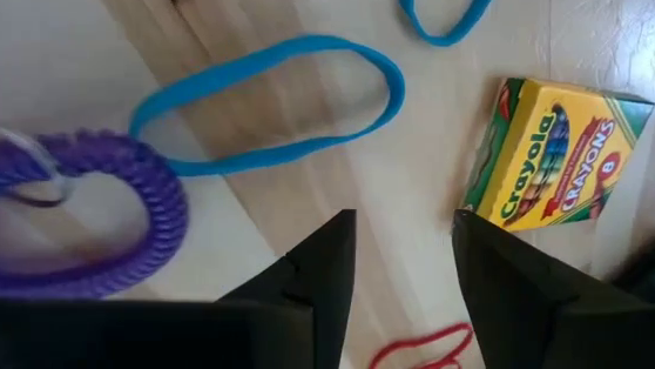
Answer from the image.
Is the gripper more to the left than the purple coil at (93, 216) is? no
